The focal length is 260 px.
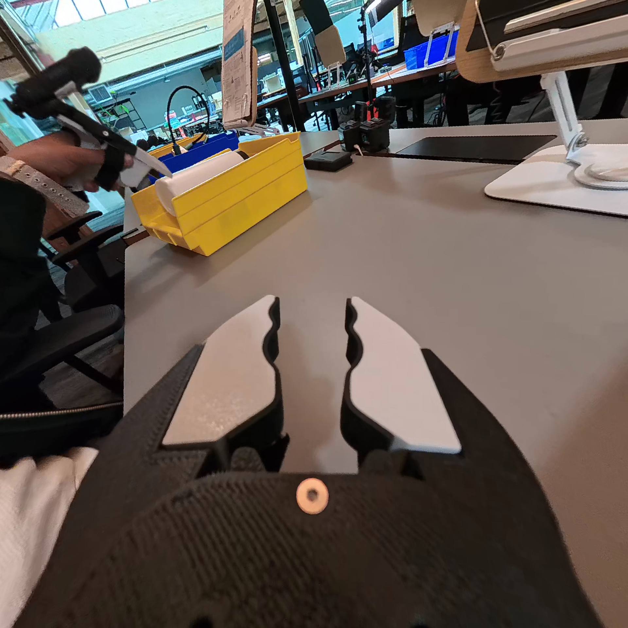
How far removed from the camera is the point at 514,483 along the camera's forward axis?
0.06 meters

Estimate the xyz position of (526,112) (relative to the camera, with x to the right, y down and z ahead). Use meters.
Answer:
(1.953, -1.856, 2.422)

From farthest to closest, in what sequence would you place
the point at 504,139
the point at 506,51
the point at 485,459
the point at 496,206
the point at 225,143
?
the point at 225,143 → the point at 504,139 → the point at 496,206 → the point at 506,51 → the point at 485,459

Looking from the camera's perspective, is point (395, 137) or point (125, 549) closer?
point (125, 549)

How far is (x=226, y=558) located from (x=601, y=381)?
21.9 cm

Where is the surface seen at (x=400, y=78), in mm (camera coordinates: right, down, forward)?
(567, -1539, 1720)

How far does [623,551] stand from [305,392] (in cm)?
17.3

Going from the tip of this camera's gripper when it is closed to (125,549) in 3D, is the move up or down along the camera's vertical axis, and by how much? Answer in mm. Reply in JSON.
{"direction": "down", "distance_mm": 46}

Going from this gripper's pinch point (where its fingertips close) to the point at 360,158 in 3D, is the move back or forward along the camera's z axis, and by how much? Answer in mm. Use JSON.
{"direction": "forward", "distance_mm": 474}

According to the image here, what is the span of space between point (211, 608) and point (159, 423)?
41 millimetres

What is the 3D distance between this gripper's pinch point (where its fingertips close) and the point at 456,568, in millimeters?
116

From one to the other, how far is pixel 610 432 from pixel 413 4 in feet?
7.51

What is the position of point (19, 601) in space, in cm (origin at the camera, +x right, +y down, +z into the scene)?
(-18.1, 17.7, 16.2)

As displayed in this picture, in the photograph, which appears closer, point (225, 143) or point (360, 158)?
point (360, 158)

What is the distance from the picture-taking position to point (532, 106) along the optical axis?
2.50 m

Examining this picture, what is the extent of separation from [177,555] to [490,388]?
0.622ft

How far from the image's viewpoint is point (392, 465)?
59 millimetres

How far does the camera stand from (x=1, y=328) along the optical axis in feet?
1.05

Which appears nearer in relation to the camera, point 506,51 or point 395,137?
point 506,51

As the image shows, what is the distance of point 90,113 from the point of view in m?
4.70

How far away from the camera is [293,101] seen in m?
1.43

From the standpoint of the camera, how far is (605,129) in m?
0.39

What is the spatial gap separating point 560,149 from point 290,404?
50.0 cm

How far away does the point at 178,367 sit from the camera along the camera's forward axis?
0.08 meters

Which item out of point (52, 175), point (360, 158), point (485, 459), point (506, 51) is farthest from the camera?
point (360, 158)

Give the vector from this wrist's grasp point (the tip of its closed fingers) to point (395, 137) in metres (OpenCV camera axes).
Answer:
(0.207, -0.438, 0.518)

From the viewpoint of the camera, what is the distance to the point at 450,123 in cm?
187.4
